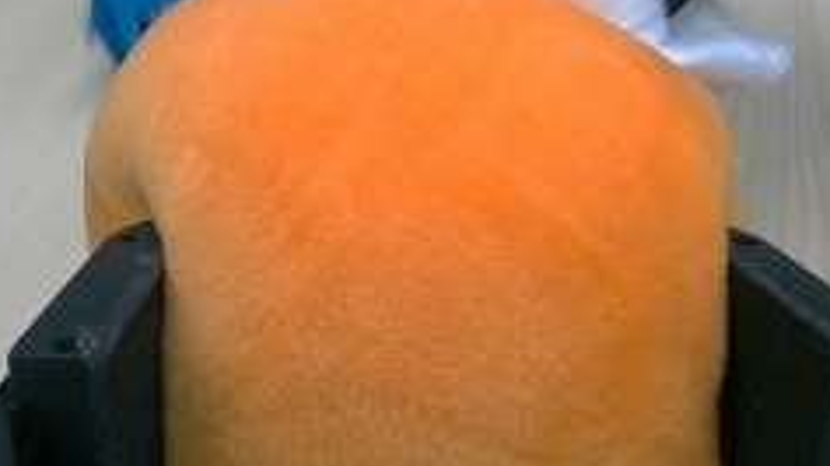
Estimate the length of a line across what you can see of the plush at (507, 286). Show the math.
Real size ≈ 6.0 cm
Edge pixels: (170, 290), (723, 285)
Size in pixels = sqrt((723 - 170)^2 + (290 - 285)^2) = 553 px
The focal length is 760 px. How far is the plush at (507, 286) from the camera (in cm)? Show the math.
Depth = focal length * real size / size in pixels = 760 * 6.0 / 553 = 8.2 cm
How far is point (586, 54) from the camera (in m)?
0.082
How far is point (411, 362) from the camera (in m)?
0.073
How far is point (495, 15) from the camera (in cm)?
8.3
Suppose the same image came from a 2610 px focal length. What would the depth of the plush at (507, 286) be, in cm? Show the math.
Depth = focal length * real size / size in pixels = 2610 * 6.0 / 553 = 28.3 cm
